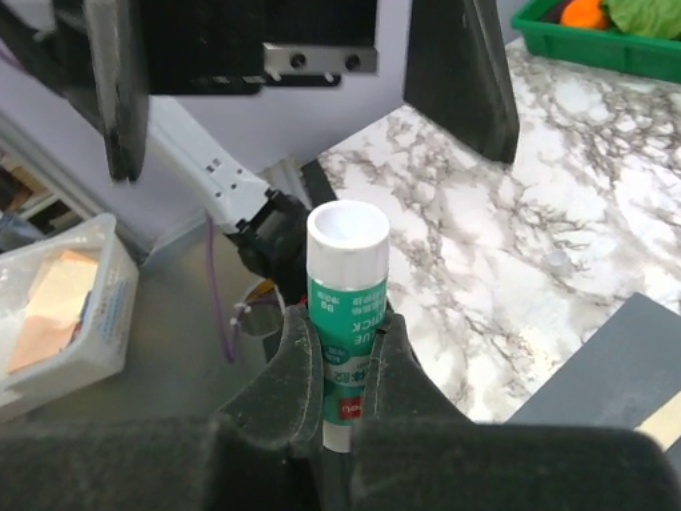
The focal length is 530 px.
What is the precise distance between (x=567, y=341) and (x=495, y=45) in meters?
0.420

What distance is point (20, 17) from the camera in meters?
0.423

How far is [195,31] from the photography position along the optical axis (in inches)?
6.67

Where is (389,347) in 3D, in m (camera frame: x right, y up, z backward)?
(0.011, -0.020, -0.112)

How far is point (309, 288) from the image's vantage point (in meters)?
0.123

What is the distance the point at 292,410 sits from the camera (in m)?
0.081

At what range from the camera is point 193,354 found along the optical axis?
698mm

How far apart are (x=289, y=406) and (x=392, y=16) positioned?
0.808 meters

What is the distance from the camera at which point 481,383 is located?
0.499m

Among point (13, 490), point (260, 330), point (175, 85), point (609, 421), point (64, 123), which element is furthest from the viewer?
point (64, 123)

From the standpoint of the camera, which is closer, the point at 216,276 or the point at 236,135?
the point at 216,276

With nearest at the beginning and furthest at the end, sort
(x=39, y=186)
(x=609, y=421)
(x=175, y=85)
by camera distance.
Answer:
(x=175, y=85)
(x=609, y=421)
(x=39, y=186)

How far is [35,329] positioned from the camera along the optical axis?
79.1cm

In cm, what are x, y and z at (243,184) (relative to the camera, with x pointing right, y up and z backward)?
(-10.2, 7.5, -56.1)

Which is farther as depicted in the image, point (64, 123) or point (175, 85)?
point (64, 123)

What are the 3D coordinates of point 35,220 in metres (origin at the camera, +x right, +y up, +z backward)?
(-1.331, 0.155, -2.369)

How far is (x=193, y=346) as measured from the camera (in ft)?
2.320

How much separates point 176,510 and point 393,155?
767 mm

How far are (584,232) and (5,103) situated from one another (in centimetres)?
74.7

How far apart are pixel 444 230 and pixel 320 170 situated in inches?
10.70

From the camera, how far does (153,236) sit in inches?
35.95

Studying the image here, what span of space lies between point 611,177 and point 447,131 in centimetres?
51.1

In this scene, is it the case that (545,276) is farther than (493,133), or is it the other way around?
(545,276)
